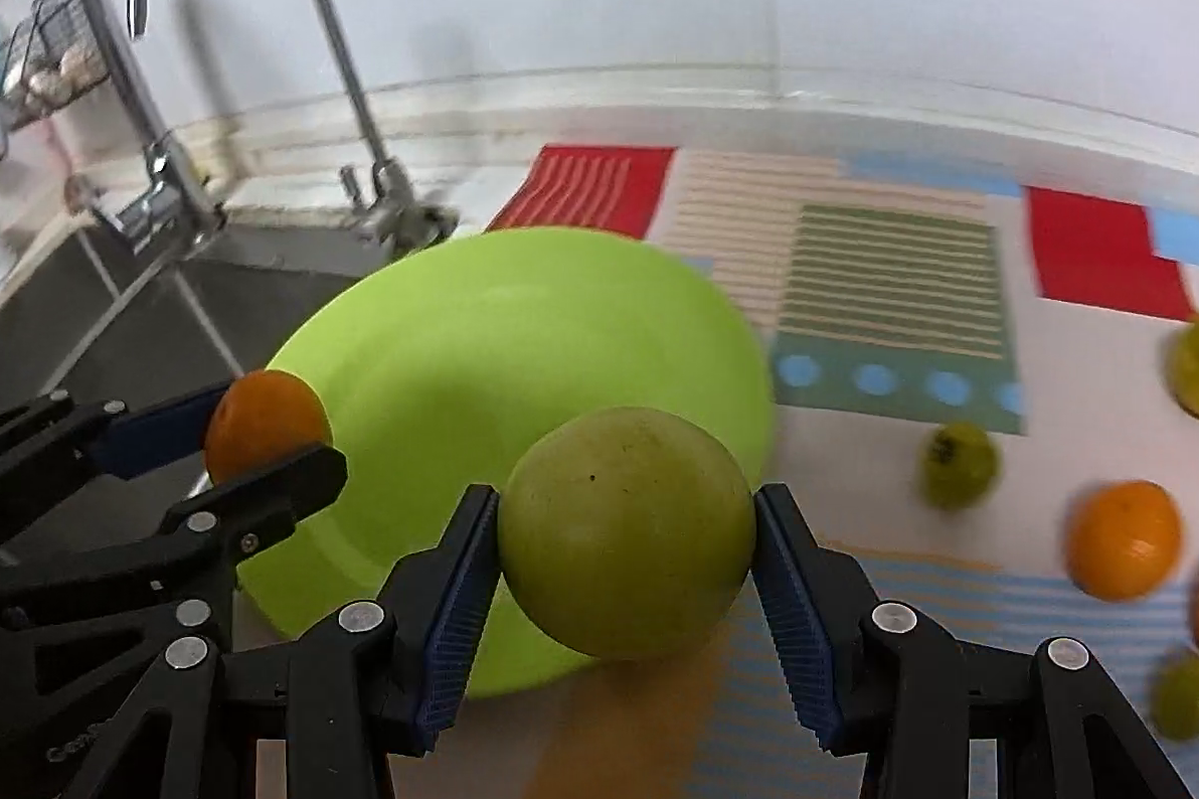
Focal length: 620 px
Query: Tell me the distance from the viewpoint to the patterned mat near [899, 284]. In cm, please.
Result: Around 27 centimetres
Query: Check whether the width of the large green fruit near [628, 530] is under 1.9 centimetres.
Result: Nope
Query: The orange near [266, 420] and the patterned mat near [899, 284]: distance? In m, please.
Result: Around 0.26 metres
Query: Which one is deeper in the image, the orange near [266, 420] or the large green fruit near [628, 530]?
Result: The orange
